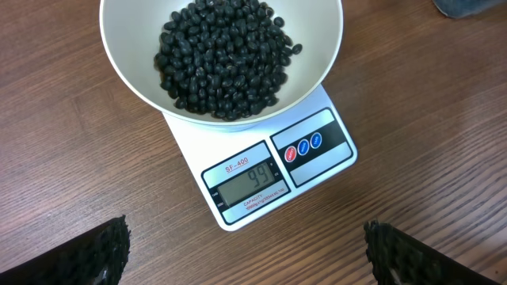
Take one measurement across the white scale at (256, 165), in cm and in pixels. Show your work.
Physical size: about 15.1 cm
Edge pixels: (193, 175), (332, 105)
Apparent size = sqrt((332 - 193)^2 + (175 - 105)^2) = 156 px
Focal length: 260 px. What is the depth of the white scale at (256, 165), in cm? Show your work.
Distance = focal length * physical size / apparent size = 260 * 15.1 / 156 = 25.2 cm
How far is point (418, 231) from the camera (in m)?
0.262
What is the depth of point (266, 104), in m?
0.226
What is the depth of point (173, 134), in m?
0.263
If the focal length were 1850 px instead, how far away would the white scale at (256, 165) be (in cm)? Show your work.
Distance = focal length * physical size / apparent size = 1850 * 15.1 / 156 = 179.1 cm
